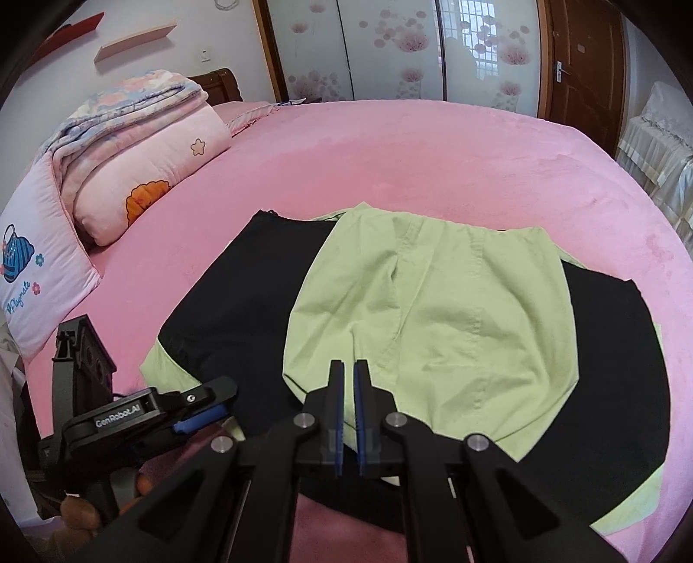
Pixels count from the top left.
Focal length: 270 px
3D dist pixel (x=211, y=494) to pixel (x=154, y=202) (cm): 80.1
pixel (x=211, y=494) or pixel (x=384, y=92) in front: pixel (x=211, y=494)
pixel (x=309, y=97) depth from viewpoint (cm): 167.6
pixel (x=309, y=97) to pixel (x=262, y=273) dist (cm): 212.1
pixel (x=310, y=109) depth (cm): 104.3
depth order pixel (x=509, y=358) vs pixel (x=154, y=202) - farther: pixel (x=154, y=202)
